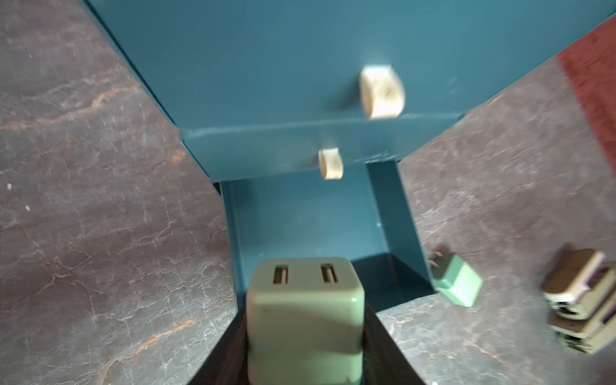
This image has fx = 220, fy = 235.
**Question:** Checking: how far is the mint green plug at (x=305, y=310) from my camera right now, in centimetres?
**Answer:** 7.0 cm

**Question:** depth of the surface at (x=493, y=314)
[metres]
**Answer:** 0.279 m

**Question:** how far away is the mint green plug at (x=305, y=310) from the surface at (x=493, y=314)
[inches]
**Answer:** 13.5 in

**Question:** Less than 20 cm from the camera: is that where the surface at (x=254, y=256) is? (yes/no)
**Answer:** no

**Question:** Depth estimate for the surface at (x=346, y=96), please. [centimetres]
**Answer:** 10.6 cm

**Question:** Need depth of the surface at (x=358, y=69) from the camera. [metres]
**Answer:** 0.091 m

